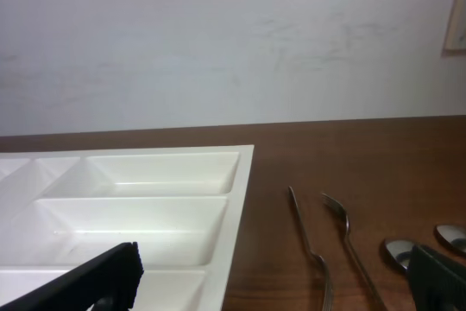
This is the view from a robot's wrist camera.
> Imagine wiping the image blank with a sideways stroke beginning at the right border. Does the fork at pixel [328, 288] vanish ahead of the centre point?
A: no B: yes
B
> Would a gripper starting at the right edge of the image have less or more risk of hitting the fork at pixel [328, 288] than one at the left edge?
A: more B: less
A
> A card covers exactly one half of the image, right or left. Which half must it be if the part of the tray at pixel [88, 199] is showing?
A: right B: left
A
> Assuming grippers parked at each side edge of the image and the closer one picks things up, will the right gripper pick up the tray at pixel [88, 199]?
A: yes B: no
B
